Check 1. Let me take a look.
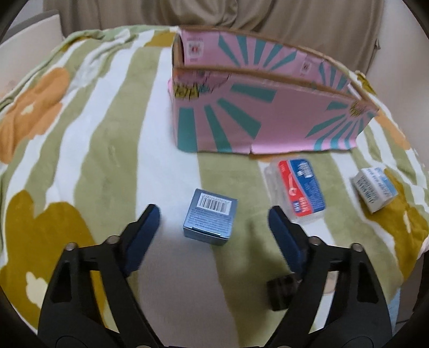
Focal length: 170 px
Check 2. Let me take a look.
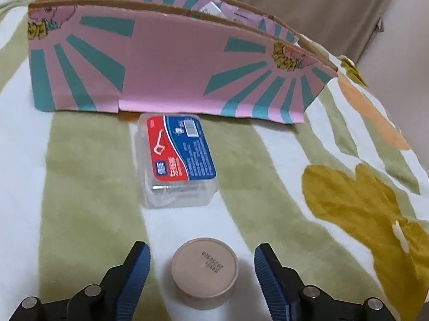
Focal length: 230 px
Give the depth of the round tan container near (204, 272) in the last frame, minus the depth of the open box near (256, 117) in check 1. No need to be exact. -4 cm
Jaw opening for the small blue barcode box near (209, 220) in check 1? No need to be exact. 4 cm
